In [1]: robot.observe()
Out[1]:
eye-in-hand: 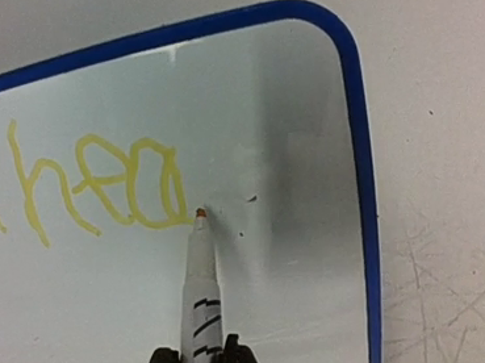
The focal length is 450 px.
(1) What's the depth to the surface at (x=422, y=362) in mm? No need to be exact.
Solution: approx. 248 mm
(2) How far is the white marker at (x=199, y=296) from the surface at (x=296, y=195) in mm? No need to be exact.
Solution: approx. 58 mm
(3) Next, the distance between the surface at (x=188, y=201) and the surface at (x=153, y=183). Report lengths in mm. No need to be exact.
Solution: approx. 14 mm
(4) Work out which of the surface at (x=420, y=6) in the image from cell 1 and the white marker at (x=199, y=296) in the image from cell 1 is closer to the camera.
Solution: the white marker at (x=199, y=296) in the image from cell 1
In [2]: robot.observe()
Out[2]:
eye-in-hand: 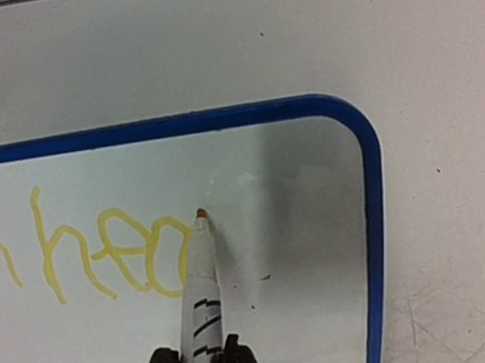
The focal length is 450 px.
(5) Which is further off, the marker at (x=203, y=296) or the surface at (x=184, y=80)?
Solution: the surface at (x=184, y=80)
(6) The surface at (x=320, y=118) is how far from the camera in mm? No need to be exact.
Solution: approx. 134 mm
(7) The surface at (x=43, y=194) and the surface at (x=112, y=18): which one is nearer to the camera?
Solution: the surface at (x=43, y=194)
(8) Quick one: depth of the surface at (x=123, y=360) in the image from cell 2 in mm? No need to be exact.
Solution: approx. 187 mm
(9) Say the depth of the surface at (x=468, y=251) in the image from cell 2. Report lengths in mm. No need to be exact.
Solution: approx. 296 mm
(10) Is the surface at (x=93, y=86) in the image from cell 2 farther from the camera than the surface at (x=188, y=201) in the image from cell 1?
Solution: yes
